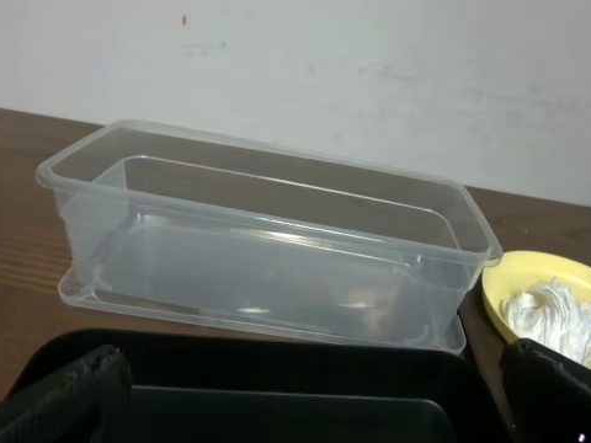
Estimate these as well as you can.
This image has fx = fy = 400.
In the photo, the black tray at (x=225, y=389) is found to the left of the gripper.
From the end effector fingertips to the round yellow plate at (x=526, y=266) it is 40.4 cm.
Projected onto the approach axis, the distance from the fingertips to the black tray comes to 11.7 cm.
